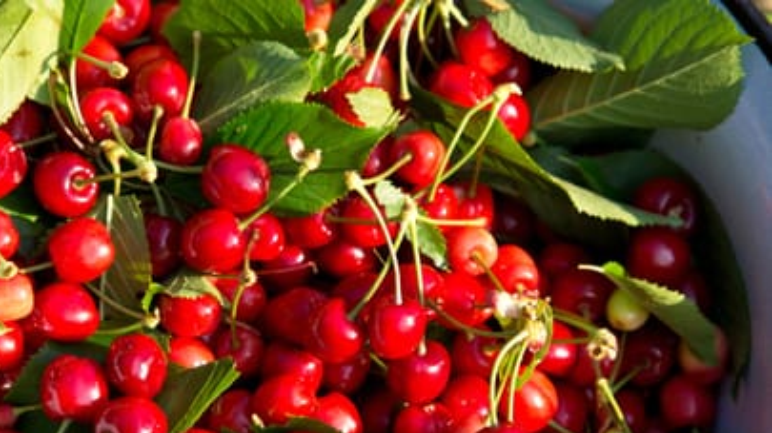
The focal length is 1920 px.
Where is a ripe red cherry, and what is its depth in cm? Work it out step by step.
Location: (132, 426)
Edge pixels: (96, 422), (168, 432)
Size in the image = sqrt((168 - 96)^2 + (432 - 422)^2) = 73 px
Physical size: about 2.0 cm
Depth = focal length * physical size / size in the image = 1920 * 2.0 / 73 = 52.6 cm
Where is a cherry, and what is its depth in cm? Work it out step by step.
Location: (63, 313)
Edge pixels: (27, 317), (98, 311)
Size in the image = sqrt((98 - 27)^2 + (317 - 311)^2) = 71 px
Physical size: about 2.0 cm
Depth = focal length * physical size / size in the image = 1920 * 2.0 / 71 = 54.1 cm
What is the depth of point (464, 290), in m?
0.565
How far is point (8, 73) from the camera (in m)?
0.547
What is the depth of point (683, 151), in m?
0.605
